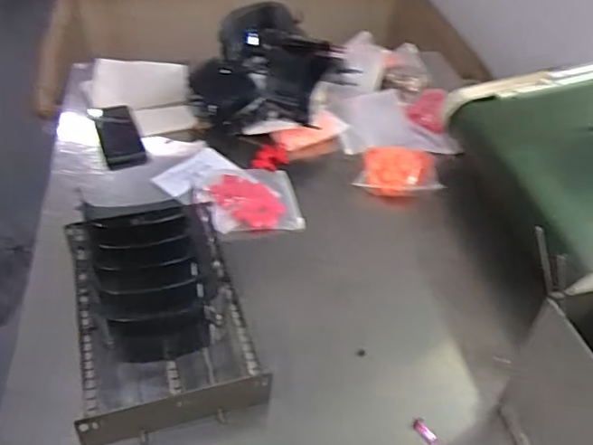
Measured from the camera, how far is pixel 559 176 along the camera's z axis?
86.4 cm

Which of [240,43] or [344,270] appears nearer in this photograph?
[344,270]

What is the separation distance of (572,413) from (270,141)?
0.65 m

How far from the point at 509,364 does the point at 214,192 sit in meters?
0.51

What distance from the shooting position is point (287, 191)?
37.81 inches

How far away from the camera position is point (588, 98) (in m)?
0.97

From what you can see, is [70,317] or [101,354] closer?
[101,354]

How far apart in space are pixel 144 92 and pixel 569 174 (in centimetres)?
77.0

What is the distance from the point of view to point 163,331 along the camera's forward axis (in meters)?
0.67

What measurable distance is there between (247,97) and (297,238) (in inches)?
13.32

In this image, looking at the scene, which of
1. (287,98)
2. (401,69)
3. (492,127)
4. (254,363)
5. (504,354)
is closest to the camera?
(254,363)

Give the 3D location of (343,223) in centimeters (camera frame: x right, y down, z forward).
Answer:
(7.6, 0.2, 93.0)

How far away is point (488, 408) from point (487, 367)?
0.05 m

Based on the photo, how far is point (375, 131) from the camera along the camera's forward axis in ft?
3.67

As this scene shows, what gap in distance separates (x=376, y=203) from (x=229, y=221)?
25.1 centimetres

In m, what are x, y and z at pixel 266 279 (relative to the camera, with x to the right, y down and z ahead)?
(-0.044, 0.083, 0.826)

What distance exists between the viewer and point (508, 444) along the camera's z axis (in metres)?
0.66

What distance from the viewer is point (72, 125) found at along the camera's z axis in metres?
1.06

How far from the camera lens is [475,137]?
959mm

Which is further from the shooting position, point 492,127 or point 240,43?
point 240,43

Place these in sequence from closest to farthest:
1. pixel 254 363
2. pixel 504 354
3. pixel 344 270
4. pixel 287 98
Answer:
1. pixel 254 363
2. pixel 504 354
3. pixel 344 270
4. pixel 287 98

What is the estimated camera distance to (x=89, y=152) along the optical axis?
3.280 ft

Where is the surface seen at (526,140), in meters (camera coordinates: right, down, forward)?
(0.369, -0.131, 0.920)
